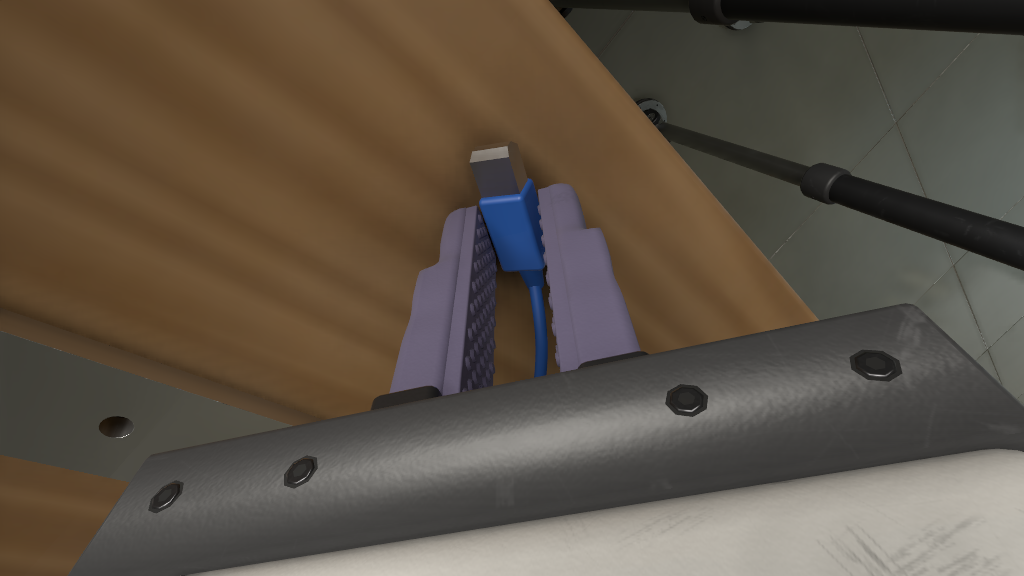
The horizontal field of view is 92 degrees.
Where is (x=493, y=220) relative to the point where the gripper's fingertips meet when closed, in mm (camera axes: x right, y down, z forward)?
(-7, 0, -8)

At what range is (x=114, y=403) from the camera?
13.2 centimetres

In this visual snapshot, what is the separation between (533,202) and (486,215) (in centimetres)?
1.4

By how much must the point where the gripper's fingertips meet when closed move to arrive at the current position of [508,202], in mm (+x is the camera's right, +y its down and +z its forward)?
(-2, -4, -14)

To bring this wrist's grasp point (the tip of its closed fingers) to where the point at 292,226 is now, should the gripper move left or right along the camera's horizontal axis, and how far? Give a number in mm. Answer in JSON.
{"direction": "left", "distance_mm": 61}

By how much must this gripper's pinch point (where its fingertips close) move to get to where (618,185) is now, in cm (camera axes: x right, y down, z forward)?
(3.5, -1.5, 1.5)

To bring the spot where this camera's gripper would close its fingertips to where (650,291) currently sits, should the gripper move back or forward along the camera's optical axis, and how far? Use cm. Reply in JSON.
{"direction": "forward", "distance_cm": 4.5}

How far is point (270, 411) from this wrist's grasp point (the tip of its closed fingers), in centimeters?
9.6

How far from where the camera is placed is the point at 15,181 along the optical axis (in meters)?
0.109

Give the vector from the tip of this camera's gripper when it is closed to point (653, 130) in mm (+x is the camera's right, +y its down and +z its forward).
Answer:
(45, -32, 10)

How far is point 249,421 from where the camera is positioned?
15.0 centimetres

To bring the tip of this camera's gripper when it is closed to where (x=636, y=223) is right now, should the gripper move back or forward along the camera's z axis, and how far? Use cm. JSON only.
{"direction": "forward", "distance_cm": 2.6}

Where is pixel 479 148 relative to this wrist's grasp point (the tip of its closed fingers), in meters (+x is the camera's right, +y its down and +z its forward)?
(-0.010, -0.019, -0.016)

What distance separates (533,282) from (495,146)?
4.5cm

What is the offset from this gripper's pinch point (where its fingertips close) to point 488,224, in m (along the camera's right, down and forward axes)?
(-0.008, 0.001, -0.007)

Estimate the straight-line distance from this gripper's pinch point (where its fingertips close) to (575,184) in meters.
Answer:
0.026

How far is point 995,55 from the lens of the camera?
1.319 metres

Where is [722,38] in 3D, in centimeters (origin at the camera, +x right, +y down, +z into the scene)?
(42.7, -50.6, 100.5)

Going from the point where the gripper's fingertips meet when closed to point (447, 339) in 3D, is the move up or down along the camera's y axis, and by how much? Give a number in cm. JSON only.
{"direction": "down", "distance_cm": 3.0}

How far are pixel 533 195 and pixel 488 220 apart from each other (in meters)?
0.015
